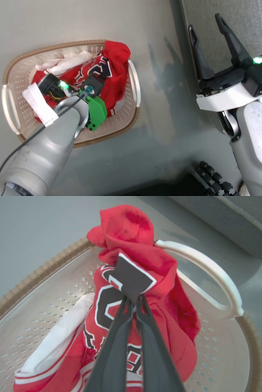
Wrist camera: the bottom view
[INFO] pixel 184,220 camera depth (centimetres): 35.0
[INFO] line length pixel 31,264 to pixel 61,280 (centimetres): 20.0
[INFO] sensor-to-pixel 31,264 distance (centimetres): 28.3
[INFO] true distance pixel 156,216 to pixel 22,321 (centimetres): 35.8
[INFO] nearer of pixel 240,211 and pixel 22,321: pixel 22,321
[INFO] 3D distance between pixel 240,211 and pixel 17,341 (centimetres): 37.6
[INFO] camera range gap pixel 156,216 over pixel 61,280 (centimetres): 19.6
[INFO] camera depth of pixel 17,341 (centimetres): 14.7
